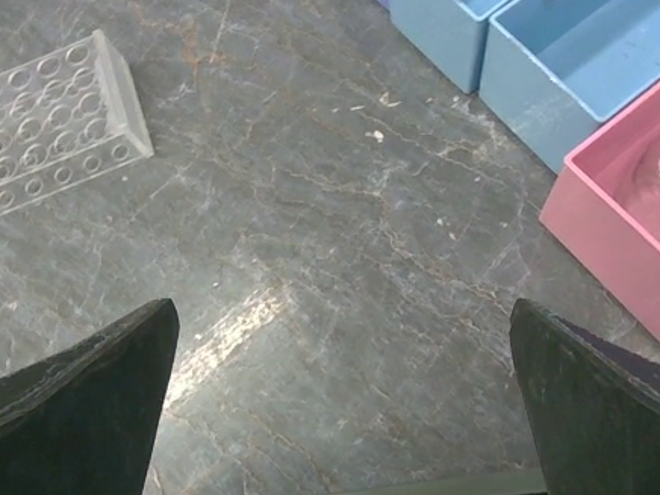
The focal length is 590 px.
Which would the camera see as farther away: the spot at (x=638, y=473) or the spot at (x=444, y=410)? Format: JSON
Answer:
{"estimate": "spot at (x=444, y=410)"}
Please tell me the depth of the spot at (x=162, y=466) as seen from the camera. Use inches. Format: JSON
Answer:
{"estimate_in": 12.0}
How far back from the lens is the spot at (x=447, y=291), in inches? Format: JSON
Answer:
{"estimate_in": 12.3}
